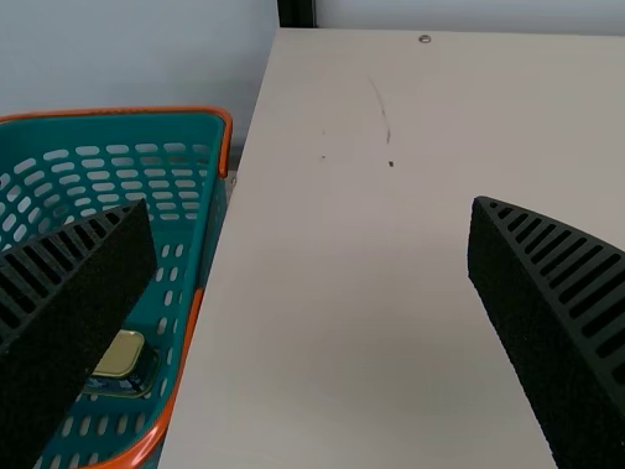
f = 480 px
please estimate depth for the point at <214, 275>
Along the camera's viewing axis, the point at <214, 275> is 34.6 centimeters out.

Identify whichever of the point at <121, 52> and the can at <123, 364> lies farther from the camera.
Given the point at <121, 52> and the can at <123, 364>, the farther one from the lens is the point at <121, 52>.

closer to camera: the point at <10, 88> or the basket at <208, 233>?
Comparing how far the point at <10, 88> and the basket at <208, 233> are from the camera, the nearer is the basket at <208, 233>.

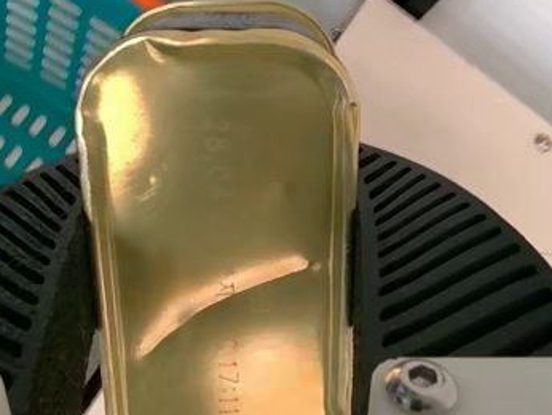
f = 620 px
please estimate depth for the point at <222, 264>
Along the camera's viewing axis, the point at <222, 264> is 11.3 centimeters out.

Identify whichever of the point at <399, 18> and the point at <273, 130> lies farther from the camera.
Given the point at <399, 18> and the point at <273, 130>, the farther one from the lens is the point at <399, 18>.

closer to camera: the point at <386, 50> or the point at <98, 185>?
Comparing how far the point at <386, 50> and the point at <98, 185> are from the camera, the nearer is the point at <98, 185>.

